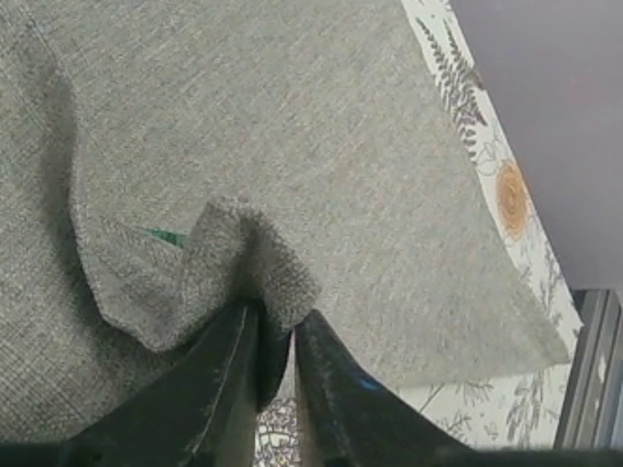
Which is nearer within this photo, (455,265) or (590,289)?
(455,265)

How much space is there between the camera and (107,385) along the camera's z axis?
6.86 inches

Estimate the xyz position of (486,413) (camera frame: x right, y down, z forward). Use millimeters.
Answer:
(83, 85, 353)

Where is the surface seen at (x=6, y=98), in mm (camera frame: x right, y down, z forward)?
(-68, -30, 161)

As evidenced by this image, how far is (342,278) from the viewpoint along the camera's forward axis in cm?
26.4

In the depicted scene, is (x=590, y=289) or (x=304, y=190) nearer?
(x=304, y=190)

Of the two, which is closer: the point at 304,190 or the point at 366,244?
the point at 304,190

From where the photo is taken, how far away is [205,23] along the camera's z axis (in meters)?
0.217

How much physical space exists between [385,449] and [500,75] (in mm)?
373

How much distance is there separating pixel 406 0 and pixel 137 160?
181 millimetres

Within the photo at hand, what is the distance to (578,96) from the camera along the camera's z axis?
0.412 meters

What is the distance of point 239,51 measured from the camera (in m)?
0.229

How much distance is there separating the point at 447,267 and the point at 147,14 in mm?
185

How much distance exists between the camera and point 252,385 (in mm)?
130

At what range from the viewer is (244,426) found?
0.405 feet

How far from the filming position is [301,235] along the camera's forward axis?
0.811 ft

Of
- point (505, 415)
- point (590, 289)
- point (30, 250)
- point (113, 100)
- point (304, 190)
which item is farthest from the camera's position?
point (590, 289)

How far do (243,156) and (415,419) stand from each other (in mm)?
149

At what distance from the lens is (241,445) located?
11.7 centimetres

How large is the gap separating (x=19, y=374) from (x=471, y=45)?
325 mm

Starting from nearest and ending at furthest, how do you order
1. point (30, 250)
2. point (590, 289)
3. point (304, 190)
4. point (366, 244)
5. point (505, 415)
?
point (30, 250) < point (304, 190) < point (366, 244) < point (505, 415) < point (590, 289)

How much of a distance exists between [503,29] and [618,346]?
25.8 cm

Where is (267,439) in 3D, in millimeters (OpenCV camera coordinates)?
(-14, 63, 226)
